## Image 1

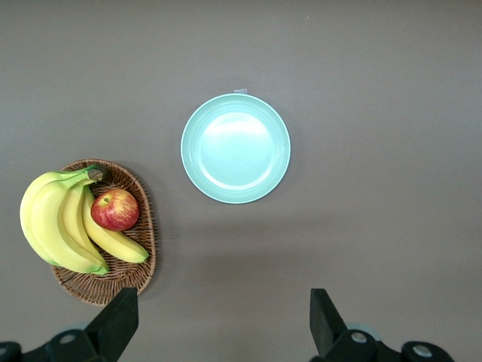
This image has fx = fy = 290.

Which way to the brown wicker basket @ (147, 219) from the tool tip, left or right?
Left

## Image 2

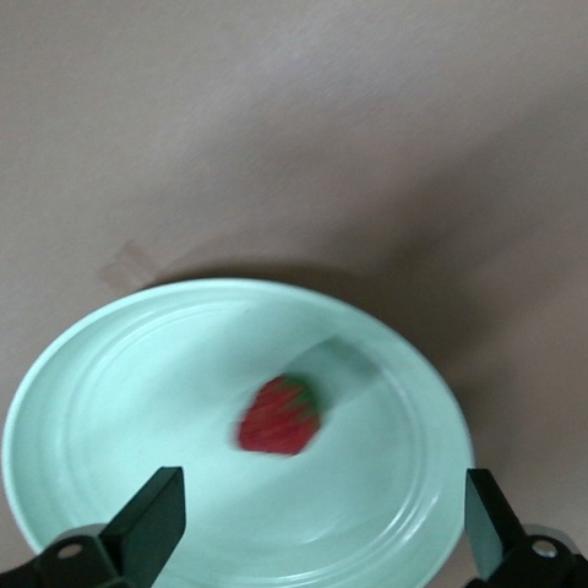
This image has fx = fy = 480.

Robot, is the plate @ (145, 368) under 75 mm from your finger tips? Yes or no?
No

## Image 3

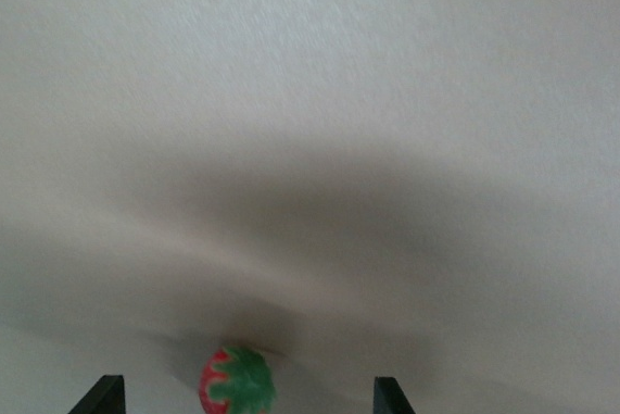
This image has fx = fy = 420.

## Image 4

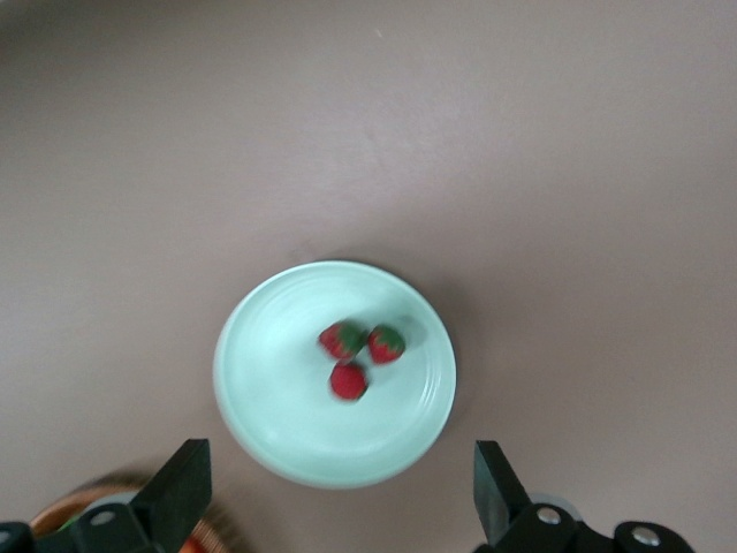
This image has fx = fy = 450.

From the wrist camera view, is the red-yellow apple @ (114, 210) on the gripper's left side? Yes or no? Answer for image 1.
Yes

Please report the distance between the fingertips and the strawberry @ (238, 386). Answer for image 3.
5 mm

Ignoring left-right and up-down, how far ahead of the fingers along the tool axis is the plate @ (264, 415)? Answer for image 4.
219 mm

